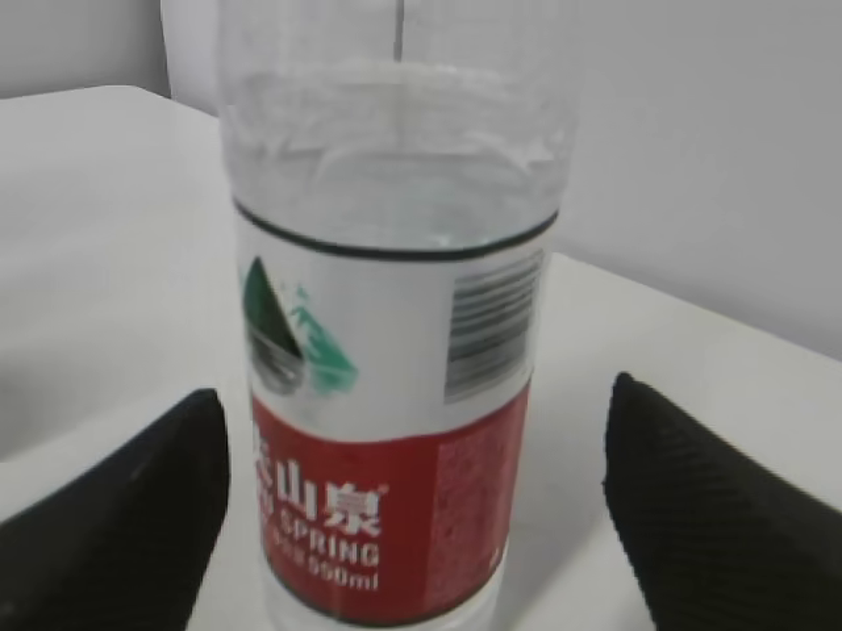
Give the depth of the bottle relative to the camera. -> about 12.7 centimeters
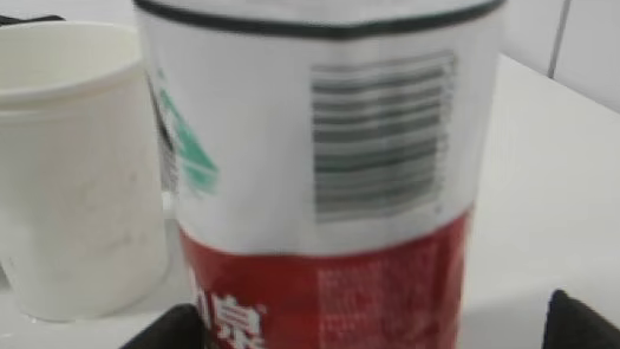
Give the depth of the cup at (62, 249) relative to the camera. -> about 20.0 centimeters
